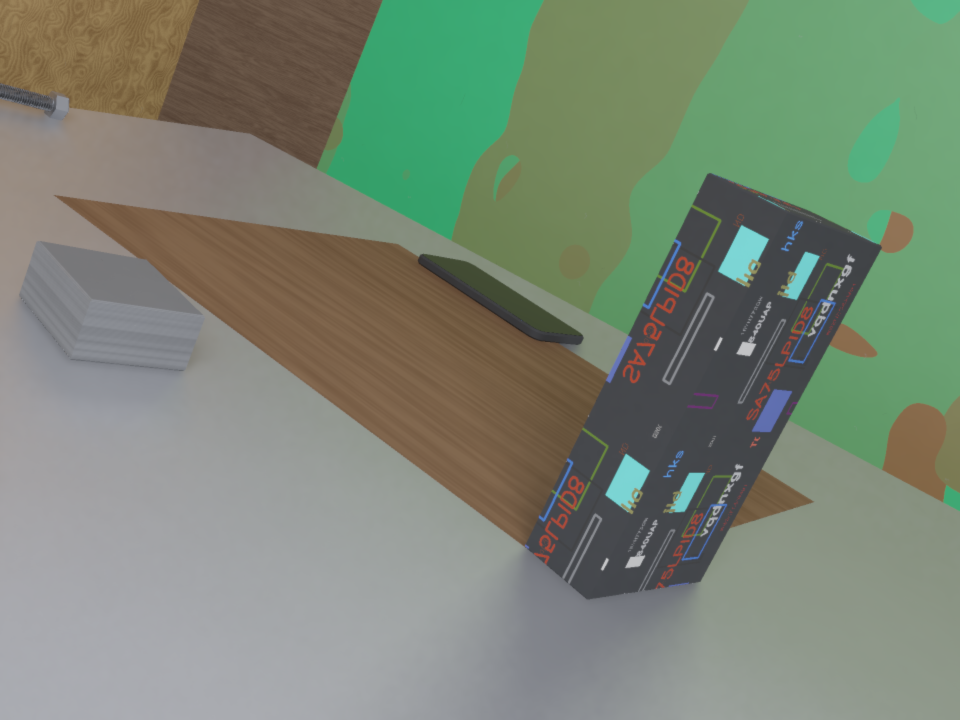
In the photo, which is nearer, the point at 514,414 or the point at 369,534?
the point at 369,534

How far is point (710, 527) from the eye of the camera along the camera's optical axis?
1.809 feet

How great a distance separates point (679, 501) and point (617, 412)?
5.3 cm

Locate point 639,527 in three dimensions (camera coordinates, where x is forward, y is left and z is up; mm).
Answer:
(501, -69, -73)

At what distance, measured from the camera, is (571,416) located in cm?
74.9

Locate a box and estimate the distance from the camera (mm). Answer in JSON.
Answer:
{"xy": [699, 391], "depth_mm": 477}

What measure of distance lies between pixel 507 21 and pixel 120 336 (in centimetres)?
85.4

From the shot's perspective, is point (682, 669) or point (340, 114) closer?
point (682, 669)

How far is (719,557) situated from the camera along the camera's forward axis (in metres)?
0.623

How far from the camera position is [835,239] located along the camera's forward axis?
19.37 inches

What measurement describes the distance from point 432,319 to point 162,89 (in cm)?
58.5

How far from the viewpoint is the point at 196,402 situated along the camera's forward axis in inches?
20.59

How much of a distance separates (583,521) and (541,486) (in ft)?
0.337

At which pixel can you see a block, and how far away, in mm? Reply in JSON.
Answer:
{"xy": [110, 308], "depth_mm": 508}

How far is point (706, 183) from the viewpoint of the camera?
478 mm

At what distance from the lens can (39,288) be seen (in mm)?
535

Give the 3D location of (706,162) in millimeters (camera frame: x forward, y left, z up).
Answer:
(1197, -235, 205)

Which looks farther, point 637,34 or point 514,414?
point 637,34

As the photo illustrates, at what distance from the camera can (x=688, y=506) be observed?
0.524 metres
